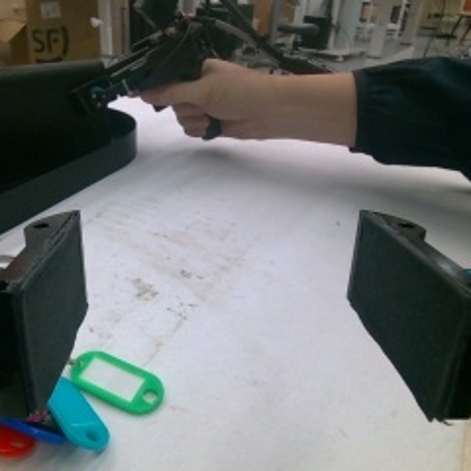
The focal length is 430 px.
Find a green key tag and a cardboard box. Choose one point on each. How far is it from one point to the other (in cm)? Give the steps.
Green key tag: at (108, 377), depth ≈ 20.7 cm
Cardboard box: at (63, 32), depth ≈ 246.5 cm
Difference across the image ≈ 140.8 cm
Depth difference = 246.5 - 20.7 = 225.8 cm
Total distance = √(difference across the image² + depth difference²) = √(140.8² + 225.8²) = 266.1 cm
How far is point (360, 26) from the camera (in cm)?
454.5
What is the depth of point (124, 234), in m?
0.319
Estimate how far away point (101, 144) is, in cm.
42.7
